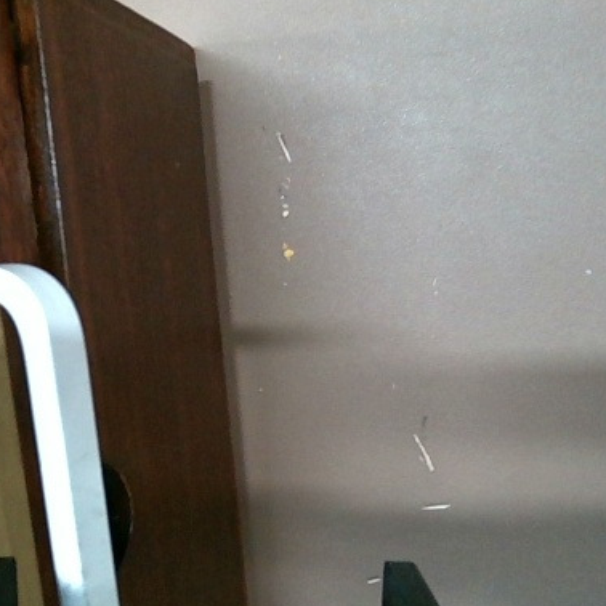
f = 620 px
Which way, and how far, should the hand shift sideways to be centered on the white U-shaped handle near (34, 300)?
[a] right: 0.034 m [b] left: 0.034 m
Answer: b
